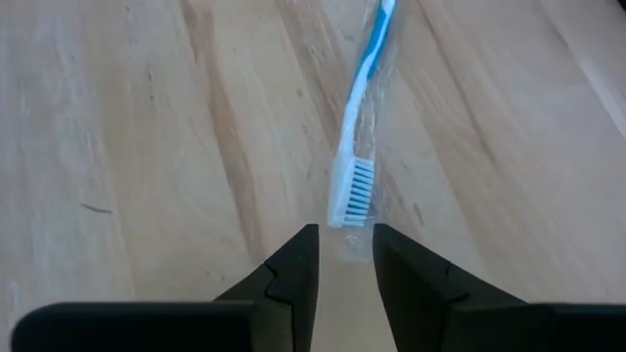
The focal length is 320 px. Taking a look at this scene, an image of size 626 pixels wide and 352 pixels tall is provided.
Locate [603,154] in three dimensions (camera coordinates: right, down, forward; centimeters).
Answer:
(13.8, -1.1, 14.9)

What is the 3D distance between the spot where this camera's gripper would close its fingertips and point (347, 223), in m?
0.021

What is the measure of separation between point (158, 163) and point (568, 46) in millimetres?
213

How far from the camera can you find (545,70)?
0.160 meters

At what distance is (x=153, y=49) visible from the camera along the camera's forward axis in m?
0.150

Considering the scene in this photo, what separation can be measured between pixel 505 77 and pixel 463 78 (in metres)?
0.022

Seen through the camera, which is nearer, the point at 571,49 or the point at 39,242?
the point at 39,242

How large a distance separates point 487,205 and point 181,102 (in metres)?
0.145

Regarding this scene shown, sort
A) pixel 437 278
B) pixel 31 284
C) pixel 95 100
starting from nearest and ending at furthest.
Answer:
pixel 437 278, pixel 31 284, pixel 95 100

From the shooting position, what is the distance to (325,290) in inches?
4.97

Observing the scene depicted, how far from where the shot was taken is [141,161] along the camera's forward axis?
136mm

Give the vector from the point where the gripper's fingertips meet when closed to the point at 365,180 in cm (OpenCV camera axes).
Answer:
(1.1, -1.8, 2.3)

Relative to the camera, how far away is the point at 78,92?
143mm

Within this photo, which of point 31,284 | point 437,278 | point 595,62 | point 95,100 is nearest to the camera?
point 437,278

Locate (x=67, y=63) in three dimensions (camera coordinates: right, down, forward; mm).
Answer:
(-115, -54, 146)

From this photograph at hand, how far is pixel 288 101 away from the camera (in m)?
0.147

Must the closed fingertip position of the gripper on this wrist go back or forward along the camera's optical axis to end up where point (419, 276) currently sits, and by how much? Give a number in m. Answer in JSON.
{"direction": "back", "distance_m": 0.040}

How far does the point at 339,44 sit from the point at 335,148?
5.5 cm

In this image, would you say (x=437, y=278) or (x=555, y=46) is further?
(x=555, y=46)

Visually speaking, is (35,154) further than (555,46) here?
No

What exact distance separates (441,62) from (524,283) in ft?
0.355

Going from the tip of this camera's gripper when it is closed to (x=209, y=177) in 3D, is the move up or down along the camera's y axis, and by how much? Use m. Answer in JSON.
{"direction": "up", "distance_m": 0.020}

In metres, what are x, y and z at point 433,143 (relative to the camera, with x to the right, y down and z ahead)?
(0.055, -0.017, 0.146)

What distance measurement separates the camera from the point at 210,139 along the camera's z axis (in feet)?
0.460

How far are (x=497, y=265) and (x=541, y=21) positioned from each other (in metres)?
0.134

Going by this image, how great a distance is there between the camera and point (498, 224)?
0.137 meters

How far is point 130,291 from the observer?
0.401 feet
